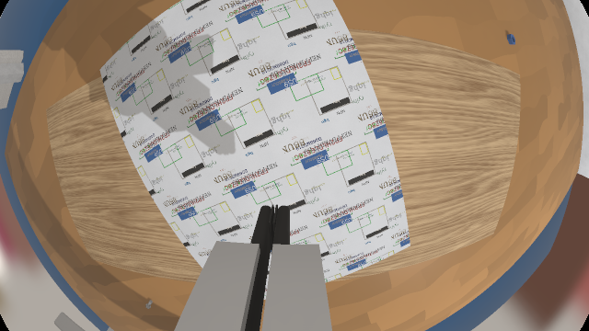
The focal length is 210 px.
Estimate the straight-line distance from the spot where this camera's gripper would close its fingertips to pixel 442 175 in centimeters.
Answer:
16.2

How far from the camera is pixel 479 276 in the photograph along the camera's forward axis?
0.23 meters

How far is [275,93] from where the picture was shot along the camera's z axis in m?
0.14

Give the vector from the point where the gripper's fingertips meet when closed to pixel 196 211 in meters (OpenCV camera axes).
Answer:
(-0.075, 0.010, 0.056)

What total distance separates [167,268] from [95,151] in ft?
0.50

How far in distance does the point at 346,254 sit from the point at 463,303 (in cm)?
37.4

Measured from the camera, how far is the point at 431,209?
6.75 inches

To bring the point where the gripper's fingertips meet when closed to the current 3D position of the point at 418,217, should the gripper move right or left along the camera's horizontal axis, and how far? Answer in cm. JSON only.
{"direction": "right", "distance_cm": 13.2}

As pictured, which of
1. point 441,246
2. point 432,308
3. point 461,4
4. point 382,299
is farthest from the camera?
point 432,308

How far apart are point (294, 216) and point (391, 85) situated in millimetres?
130

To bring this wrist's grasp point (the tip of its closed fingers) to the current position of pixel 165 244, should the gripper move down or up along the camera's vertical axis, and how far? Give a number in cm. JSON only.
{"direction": "down", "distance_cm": 5.2}

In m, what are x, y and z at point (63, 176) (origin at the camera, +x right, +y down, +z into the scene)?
(-0.304, 0.015, 0.146)

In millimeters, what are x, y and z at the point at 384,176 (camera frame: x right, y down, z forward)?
(74, 9, 158)

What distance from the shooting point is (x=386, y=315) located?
0.742 feet

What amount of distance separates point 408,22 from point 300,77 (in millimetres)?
106

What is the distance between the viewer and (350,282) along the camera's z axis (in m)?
0.20

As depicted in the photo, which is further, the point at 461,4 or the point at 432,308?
the point at 432,308

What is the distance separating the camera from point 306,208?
0.16 metres

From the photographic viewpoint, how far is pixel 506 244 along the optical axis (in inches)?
8.36

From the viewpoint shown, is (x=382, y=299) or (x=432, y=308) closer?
(x=382, y=299)

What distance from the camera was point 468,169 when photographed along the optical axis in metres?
0.16

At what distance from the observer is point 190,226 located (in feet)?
0.55

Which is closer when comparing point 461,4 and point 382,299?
point 461,4

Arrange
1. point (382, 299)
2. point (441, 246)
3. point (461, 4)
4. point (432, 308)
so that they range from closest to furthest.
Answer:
point (461, 4), point (441, 246), point (382, 299), point (432, 308)

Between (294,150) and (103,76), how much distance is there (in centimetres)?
19.6

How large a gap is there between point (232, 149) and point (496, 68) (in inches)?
11.30

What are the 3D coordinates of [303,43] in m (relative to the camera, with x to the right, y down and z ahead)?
(0.006, -0.086, 0.127)
